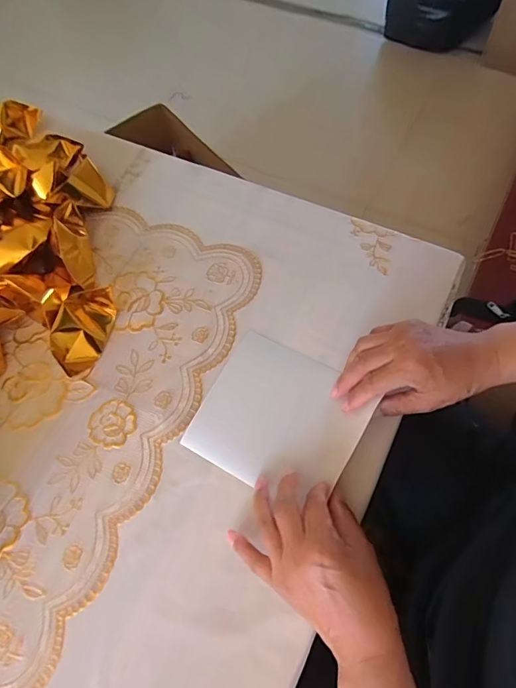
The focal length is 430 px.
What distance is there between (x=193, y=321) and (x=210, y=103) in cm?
142.2

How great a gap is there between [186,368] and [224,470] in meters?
0.111

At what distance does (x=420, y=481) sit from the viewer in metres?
0.441

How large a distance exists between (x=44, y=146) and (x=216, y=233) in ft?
0.793

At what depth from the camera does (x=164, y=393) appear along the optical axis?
17.15 inches

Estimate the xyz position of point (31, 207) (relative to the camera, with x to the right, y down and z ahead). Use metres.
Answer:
(-0.271, -0.164, 0.516)

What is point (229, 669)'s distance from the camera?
13.23 inches

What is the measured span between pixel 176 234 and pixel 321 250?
0.175 metres

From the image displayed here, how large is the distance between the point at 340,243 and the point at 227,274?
0.137 m

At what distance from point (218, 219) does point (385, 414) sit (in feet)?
1.015

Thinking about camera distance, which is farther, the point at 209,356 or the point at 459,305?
the point at 459,305

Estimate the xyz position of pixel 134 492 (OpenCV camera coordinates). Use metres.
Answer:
(-0.113, 0.136, 0.395)

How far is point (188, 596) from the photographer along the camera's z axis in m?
0.358

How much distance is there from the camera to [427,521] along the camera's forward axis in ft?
1.406

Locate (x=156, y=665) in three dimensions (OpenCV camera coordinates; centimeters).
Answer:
(-8.0, 25.3, 33.9)

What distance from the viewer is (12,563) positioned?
0.375m

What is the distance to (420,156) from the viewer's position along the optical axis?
5.469 ft

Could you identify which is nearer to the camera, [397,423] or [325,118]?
[397,423]

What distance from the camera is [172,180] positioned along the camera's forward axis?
56.4 cm

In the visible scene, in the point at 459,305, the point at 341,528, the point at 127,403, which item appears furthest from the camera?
the point at 459,305

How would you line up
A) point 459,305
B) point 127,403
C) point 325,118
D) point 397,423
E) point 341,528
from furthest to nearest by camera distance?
point 325,118
point 459,305
point 127,403
point 397,423
point 341,528

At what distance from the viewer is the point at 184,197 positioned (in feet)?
1.818
